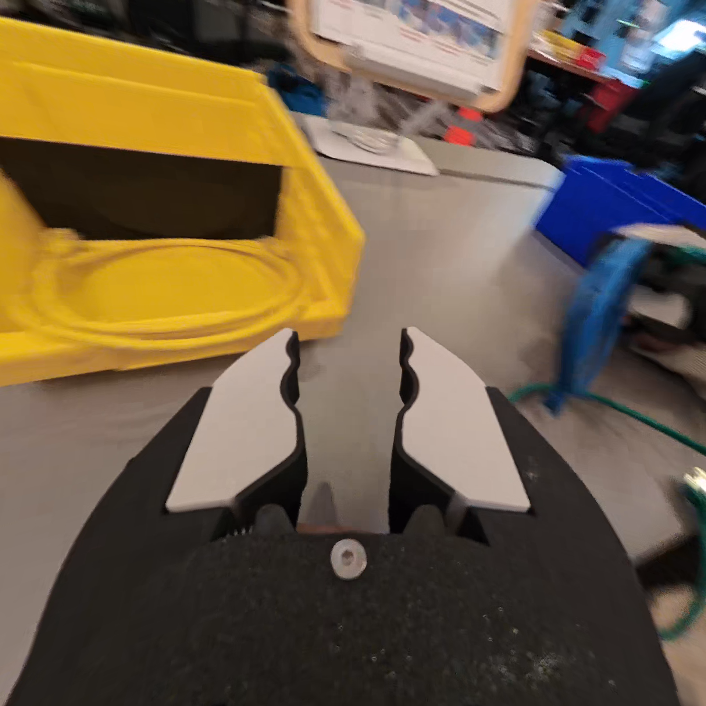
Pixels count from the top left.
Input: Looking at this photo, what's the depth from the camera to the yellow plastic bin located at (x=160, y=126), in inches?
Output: 12.0 inches
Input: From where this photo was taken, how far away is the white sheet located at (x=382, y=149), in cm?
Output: 53.4 centimetres
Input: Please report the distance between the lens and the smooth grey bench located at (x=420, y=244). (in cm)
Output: 39.0 centimetres
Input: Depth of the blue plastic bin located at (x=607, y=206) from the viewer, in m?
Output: 0.418 metres
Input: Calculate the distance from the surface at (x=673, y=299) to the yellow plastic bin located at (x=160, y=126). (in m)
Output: 0.519 metres
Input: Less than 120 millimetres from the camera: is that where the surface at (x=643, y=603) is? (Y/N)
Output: Y
